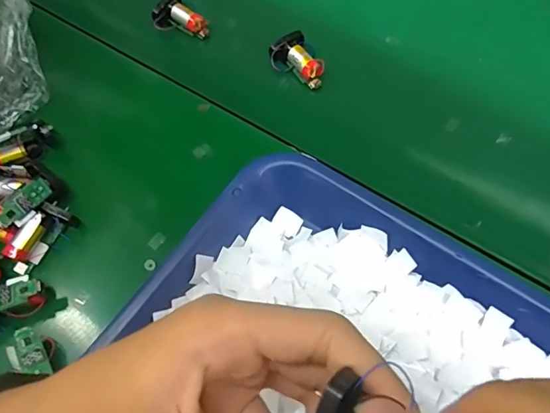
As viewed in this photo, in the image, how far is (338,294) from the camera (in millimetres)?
306

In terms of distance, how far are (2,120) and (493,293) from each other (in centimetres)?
38.8

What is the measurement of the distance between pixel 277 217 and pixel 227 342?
0.20 meters

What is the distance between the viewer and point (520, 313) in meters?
0.29

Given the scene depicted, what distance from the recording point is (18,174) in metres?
0.36

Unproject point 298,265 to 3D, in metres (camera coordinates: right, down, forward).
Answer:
(0.016, 0.040, 0.318)

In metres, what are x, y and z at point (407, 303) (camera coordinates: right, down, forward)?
(0.086, 0.063, 0.304)

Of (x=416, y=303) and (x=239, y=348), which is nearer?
(x=239, y=348)

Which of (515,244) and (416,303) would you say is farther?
(515,244)

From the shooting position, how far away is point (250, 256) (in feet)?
1.05

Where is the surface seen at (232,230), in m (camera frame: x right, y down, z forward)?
(-0.029, 0.016, 0.327)

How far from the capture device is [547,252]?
0.34m

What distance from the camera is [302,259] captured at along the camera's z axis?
32.1 centimetres

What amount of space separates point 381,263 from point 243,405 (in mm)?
159

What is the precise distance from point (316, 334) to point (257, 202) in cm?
18.6

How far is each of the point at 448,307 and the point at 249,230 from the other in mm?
141

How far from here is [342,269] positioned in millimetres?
315

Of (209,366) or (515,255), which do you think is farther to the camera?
(515,255)

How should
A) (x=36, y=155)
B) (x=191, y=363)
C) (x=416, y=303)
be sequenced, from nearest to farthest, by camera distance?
1. (x=191, y=363)
2. (x=416, y=303)
3. (x=36, y=155)

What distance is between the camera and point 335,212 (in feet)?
1.11

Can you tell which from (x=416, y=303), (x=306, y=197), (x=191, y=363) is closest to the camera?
(x=191, y=363)

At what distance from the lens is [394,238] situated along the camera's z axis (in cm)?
31.2

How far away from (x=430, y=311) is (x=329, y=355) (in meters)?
0.17
